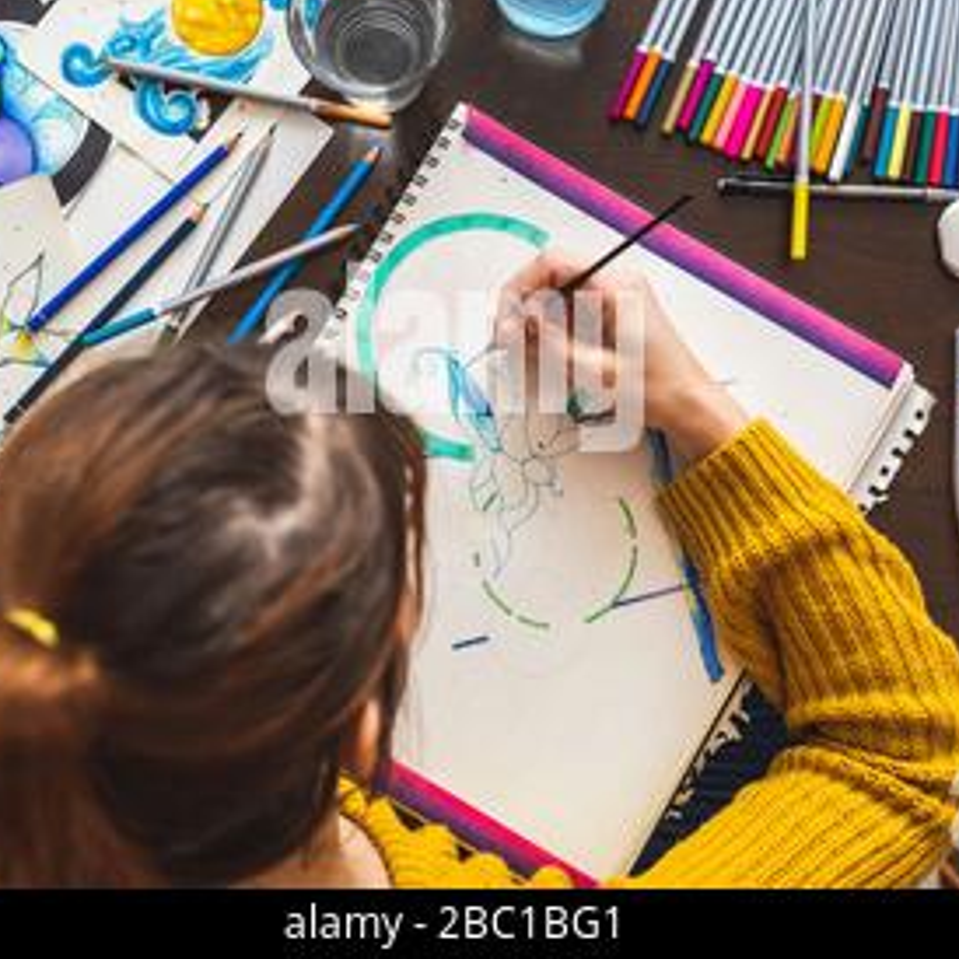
* **spatial distance the clear water glass seen at <372, 19> to the colored pencil seen at <257, 96>:** 8 centimeters.
* **larger in reality the colored pencil seen at <257, 96> or the white sketchbook page seen at <568, 540>:** The white sketchbook page.
